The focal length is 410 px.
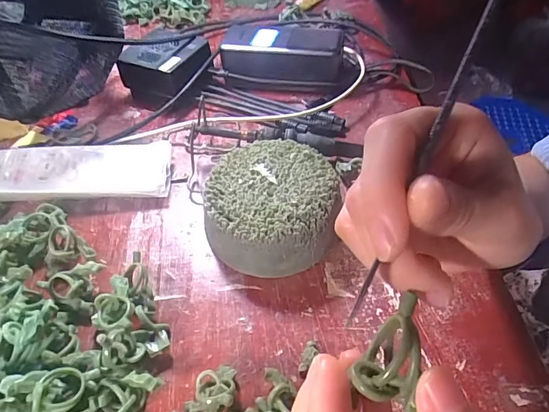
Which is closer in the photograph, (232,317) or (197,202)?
(232,317)

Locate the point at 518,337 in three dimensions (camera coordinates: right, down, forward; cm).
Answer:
(15.5, 8.3, 26.1)

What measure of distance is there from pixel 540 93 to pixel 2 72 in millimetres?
1743

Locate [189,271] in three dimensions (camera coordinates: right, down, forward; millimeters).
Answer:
(-65, 50, 314)

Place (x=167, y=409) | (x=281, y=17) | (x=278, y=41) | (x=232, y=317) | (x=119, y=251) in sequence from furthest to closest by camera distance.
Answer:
(x=281, y=17)
(x=278, y=41)
(x=119, y=251)
(x=232, y=317)
(x=167, y=409)

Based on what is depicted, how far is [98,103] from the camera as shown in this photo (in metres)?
0.47

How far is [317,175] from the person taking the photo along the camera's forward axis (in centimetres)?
30.8

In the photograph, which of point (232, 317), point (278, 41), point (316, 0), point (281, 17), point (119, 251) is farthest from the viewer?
point (316, 0)

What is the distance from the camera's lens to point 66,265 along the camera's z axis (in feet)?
1.05

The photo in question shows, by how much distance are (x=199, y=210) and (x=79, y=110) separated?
208 mm

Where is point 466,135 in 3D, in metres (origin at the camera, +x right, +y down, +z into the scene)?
(0.070, -0.026, 0.149)

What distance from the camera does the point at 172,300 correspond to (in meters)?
0.30

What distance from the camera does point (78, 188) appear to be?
0.35 meters

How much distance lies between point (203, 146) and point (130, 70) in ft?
0.40

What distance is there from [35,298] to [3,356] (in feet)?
0.19

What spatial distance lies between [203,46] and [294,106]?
0.394 ft

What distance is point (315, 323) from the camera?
0.28 meters

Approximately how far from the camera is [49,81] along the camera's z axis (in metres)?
0.37

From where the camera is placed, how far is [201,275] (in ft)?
1.02

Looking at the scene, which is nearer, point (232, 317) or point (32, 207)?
point (232, 317)

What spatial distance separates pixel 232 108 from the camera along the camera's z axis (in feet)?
1.47

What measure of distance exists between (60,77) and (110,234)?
15.7 centimetres

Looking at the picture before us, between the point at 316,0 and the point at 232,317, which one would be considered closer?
the point at 232,317
